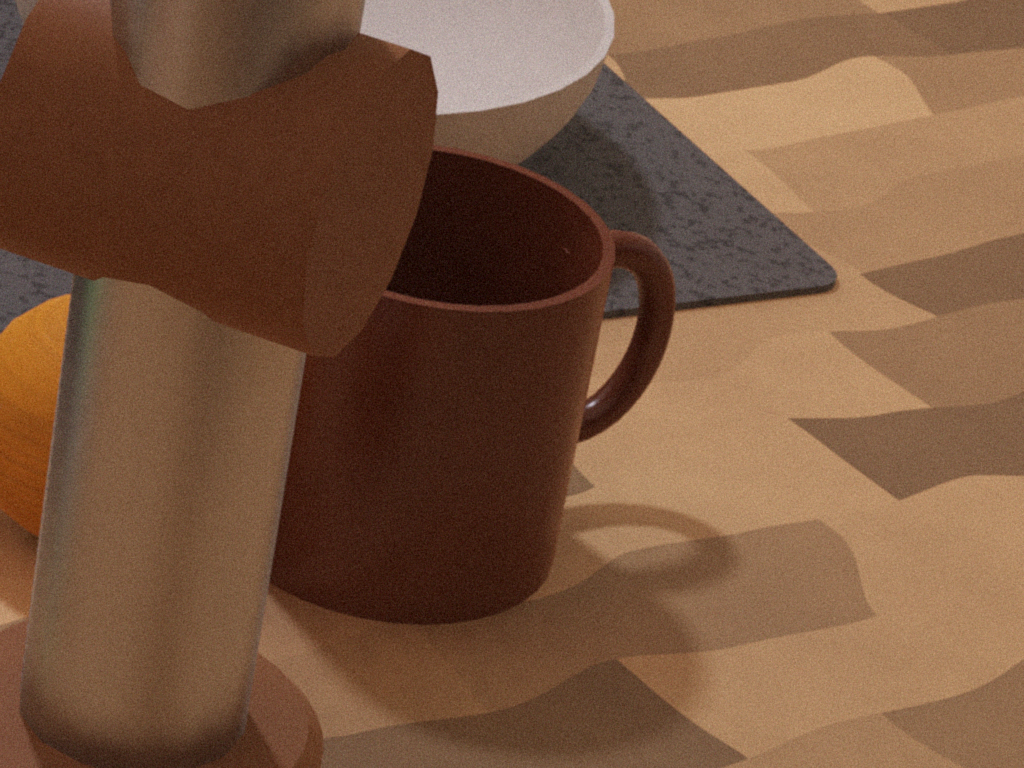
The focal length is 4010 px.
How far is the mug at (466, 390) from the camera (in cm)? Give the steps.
Physical size: about 12.3 cm
Endpoints: (348, 614), (571, 193)
Apparent size = sqrt((571 - 348)^2 + (614 - 193)^2) = 476 px
Depth = focal length * physical size / apparent size = 4010 * 12.3 / 476 = 103.6 cm
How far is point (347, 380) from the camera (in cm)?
98.4
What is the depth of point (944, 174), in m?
1.30
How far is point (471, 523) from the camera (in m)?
1.00
